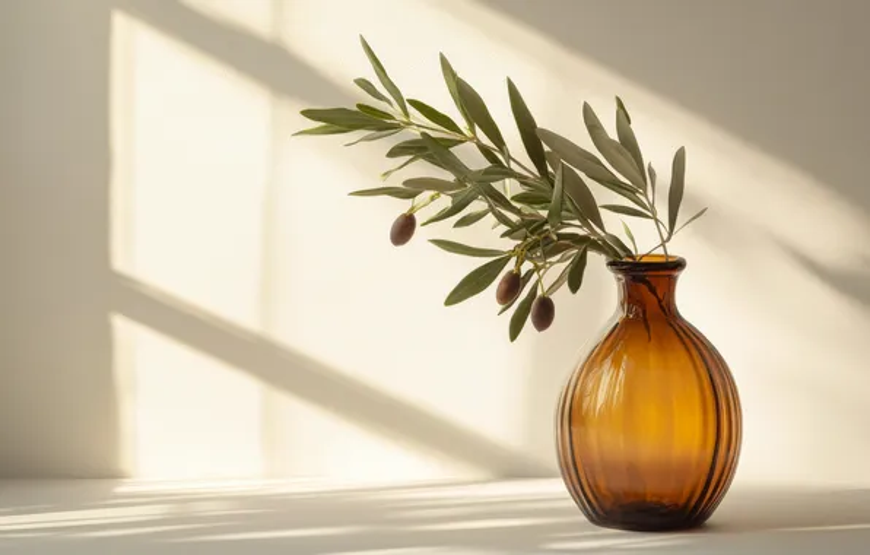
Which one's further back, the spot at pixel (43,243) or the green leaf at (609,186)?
The spot at pixel (43,243).
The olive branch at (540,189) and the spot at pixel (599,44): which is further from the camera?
The spot at pixel (599,44).
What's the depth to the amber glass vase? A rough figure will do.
4 ft.
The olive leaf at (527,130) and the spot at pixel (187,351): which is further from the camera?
The spot at pixel (187,351).
